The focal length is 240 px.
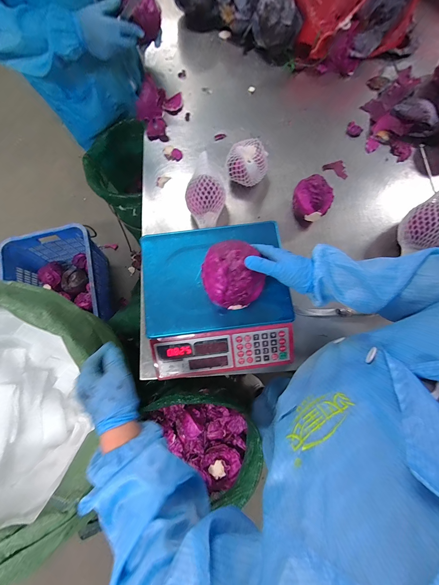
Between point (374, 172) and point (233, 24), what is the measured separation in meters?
0.665

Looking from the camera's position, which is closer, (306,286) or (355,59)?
(306,286)

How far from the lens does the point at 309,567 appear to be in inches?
6.16

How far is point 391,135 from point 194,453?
1.077m

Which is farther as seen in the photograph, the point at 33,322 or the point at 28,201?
the point at 28,201

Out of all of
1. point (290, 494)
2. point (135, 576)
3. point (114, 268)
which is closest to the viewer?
point (290, 494)

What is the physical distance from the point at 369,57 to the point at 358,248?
2.245ft

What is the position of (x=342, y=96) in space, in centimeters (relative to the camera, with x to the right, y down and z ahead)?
(38.4, -61.1, 75.7)

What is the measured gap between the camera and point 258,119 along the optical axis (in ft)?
2.414

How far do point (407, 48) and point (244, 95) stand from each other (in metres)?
0.562

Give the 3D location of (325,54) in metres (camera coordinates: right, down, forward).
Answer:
(0.328, -0.736, 0.751)

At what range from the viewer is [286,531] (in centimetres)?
17.9

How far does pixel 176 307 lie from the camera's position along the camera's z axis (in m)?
0.490

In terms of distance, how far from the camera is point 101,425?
0.329 meters

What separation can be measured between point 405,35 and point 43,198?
1864 millimetres

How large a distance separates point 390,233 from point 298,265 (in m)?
0.420

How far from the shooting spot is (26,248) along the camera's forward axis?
47.77 inches

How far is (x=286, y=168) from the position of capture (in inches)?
27.18

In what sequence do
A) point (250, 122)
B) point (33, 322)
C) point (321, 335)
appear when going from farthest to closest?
point (250, 122)
point (321, 335)
point (33, 322)

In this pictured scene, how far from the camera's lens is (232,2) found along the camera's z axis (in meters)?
0.737

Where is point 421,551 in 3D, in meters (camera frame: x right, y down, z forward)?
(0.110, 0.141, 0.132)

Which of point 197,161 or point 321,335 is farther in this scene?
point 197,161

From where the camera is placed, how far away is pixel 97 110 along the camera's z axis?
76.7cm
